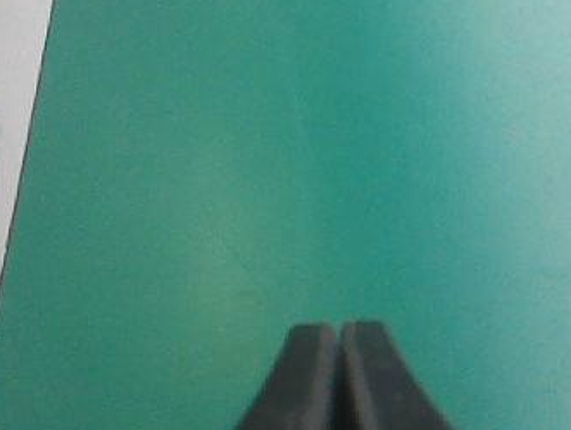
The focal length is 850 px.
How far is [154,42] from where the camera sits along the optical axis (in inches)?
24.46

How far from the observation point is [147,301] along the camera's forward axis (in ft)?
1.68

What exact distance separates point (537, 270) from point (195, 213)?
21.0cm

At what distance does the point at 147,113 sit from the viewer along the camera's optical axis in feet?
1.93

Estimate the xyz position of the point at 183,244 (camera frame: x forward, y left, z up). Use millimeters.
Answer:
(524, 62, -18)

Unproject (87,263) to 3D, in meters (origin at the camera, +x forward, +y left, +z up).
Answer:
(0.542, 0.123, -0.030)

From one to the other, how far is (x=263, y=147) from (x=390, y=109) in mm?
84

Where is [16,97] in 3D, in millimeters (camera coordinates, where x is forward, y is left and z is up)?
(1842, 570, 251)

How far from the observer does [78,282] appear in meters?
0.54

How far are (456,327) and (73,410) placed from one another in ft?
0.72

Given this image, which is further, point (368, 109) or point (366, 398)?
point (368, 109)

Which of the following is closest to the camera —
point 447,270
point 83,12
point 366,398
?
point 366,398

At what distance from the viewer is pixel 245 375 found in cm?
46.7

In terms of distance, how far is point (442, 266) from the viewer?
458 millimetres

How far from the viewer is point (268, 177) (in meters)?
0.53

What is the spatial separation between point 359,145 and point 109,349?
0.19m

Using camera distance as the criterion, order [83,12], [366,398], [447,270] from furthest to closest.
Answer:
[83,12] → [447,270] → [366,398]

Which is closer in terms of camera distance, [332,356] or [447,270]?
[332,356]

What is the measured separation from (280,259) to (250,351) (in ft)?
0.18

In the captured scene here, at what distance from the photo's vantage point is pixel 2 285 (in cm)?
55.7

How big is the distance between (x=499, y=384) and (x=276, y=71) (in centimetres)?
25.8

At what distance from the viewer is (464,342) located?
1.424 feet
